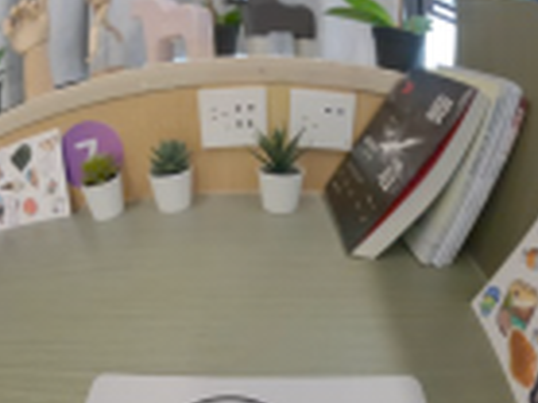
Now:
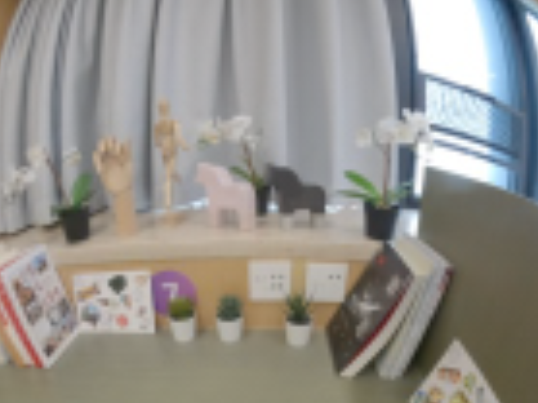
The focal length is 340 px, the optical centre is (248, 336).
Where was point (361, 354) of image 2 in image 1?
[389, 220]
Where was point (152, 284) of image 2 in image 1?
[63, 147]
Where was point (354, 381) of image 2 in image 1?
[379, 264]
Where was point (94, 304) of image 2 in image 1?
out of view
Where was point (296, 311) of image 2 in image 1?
[275, 159]
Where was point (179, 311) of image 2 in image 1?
[96, 174]
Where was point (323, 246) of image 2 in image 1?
[315, 66]
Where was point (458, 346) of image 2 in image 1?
out of view
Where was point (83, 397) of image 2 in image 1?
out of view
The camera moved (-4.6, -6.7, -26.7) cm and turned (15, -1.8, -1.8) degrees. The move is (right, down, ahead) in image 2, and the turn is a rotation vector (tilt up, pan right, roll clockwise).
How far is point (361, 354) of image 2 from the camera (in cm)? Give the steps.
Same point in image 1: (389, 220)
Lens distortion: too large to triangulate
Estimated depth ≈ 59.5 cm
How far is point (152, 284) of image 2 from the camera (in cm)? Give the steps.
Same point in image 1: (63, 147)
Lens distortion: too large to triangulate
Estimated depth ≈ 73.8 cm
